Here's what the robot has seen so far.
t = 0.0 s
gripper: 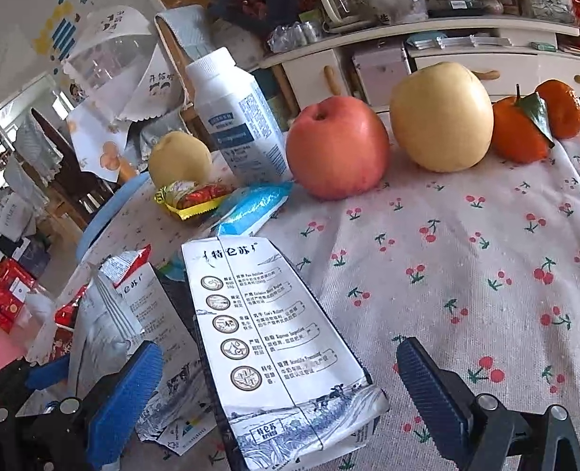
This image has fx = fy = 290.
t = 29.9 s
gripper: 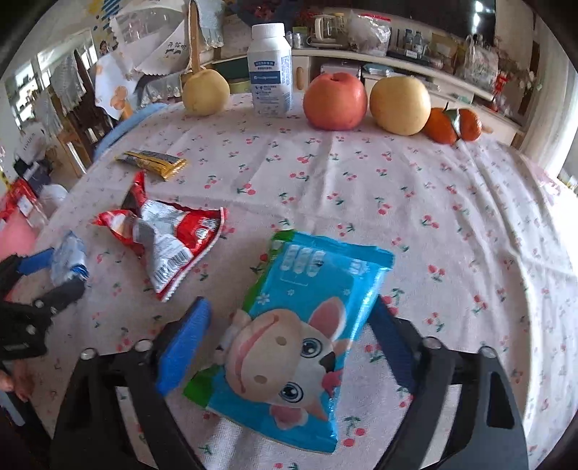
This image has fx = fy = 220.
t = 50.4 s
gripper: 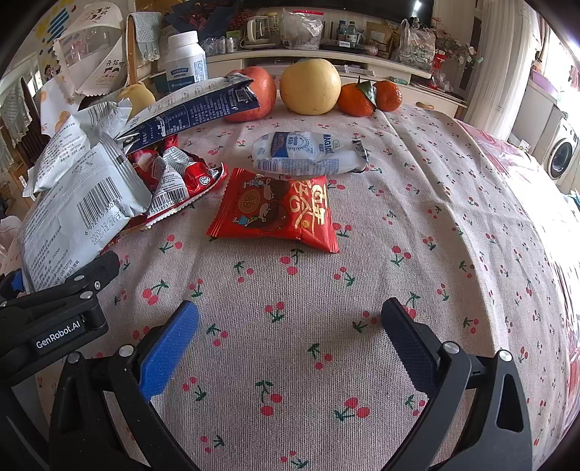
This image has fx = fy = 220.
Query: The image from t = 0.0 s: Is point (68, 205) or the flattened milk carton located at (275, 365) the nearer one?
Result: flattened milk carton located at (275, 365)
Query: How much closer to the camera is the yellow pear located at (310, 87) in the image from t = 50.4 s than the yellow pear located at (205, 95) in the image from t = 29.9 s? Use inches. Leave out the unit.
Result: 1.7
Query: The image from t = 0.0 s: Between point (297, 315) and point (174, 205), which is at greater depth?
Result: point (174, 205)
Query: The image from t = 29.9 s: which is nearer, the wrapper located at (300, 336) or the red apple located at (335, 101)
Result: wrapper
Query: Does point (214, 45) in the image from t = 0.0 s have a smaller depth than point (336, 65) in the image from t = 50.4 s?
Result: no
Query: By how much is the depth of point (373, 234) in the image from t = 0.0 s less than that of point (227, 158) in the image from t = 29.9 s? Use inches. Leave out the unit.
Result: 1.4
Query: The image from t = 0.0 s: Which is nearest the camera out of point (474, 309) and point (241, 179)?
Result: point (474, 309)
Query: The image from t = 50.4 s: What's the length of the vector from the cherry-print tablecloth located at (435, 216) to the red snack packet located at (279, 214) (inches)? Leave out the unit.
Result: 4.9
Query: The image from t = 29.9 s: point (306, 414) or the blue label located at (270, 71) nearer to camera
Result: point (306, 414)
